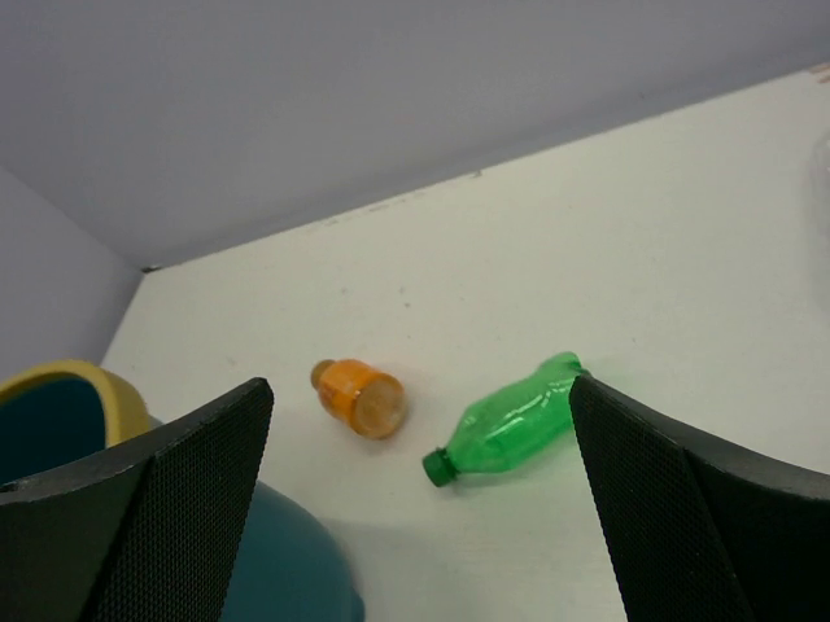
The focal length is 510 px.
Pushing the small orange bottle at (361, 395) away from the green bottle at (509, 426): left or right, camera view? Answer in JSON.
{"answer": "left"}
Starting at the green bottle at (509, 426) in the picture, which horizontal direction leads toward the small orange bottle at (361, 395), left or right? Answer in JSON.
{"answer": "left"}
